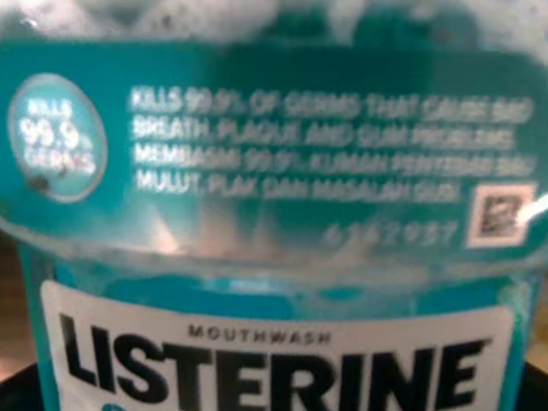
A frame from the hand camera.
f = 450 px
Euclidean distance to the teal mouthwash bottle @ (x=292, y=143) from fingertips	0.064 m
